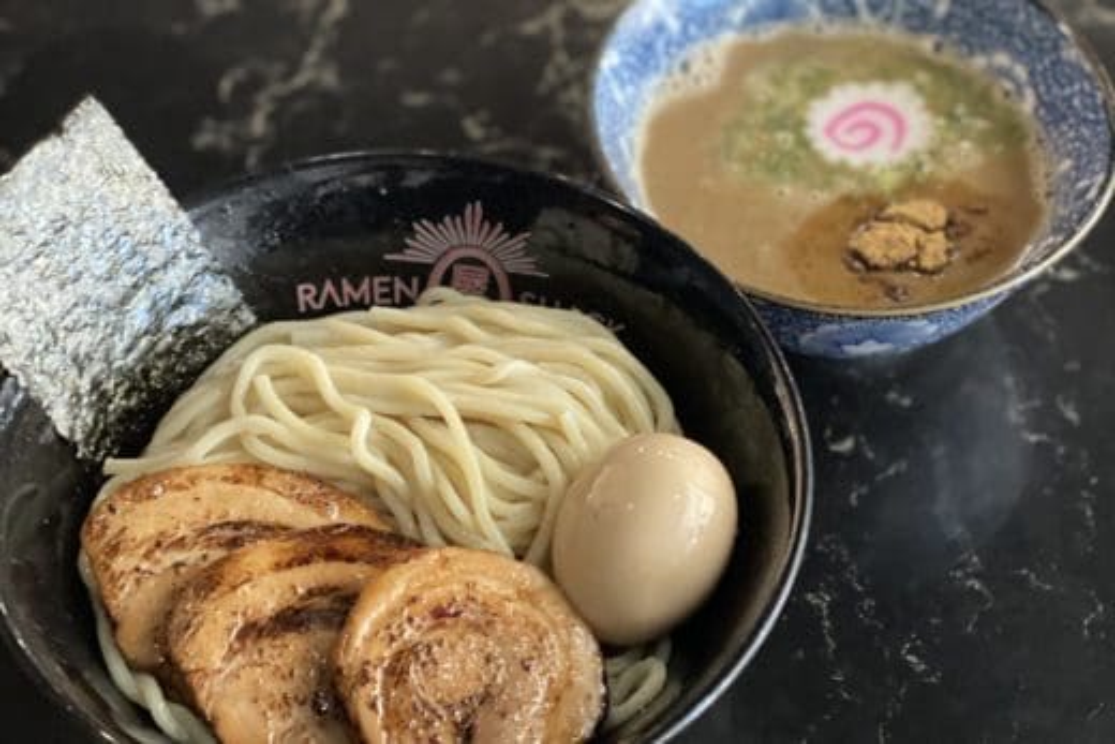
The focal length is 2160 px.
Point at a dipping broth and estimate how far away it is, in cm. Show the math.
Position in the image: (845, 168)
Edges: (644, 138), (1043, 198)
Span in pixels = √((1043 − 644)² + (198 − 138)²) = 403 px
True span ≈ 13.0 cm
Distance = focal length × true span ÷ span in pixels = 2160 × 13.0 ÷ 403 = 69.7 cm
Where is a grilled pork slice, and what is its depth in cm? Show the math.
Position in the image: (194, 537)
Edges: (97, 582), (318, 481)
Span in pixels = √((318 − 97)² + (582 − 481)²) = 243 px
True span ≈ 6.2 cm
Distance = focal length × true span ÷ span in pixels = 2160 × 6.2 ÷ 243 = 55.1 cm
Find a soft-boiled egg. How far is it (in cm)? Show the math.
Position in the image: (644, 537)
Edges: (597, 635), (691, 442)
Span in pixels = √((691 − 597)² + (635 − 442)²) = 215 px
True span ≈ 5.4 cm
Distance = focal length × true span ÷ span in pixels = 2160 × 5.4 ÷ 215 = 54.3 cm
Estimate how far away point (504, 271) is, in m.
0.615
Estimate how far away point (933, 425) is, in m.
0.655
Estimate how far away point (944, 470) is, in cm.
64.5
